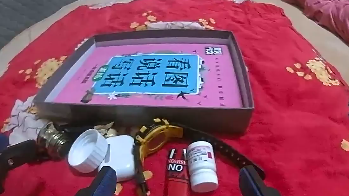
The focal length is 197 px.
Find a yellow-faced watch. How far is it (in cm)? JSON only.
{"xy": [158, 138], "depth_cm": 21.3}
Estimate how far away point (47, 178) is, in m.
0.18
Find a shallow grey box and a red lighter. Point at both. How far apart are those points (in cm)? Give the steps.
Shallow grey box: at (147, 115), depth ~ 21.7 cm
Red lighter: at (176, 187), depth ~ 17.4 cm
Gap in the image plane ~ 7.5 cm
Depth gap = 21.7 - 17.4 = 4.3 cm
Total distance = sqrt(gap in the image plane**2 + depth gap**2) = sqrt(7.5**2 + 4.3**2) = 8.6 cm
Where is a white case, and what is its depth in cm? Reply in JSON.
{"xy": [120, 156], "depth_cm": 19.7}
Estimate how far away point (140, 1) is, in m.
0.60
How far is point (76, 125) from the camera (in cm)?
23.8
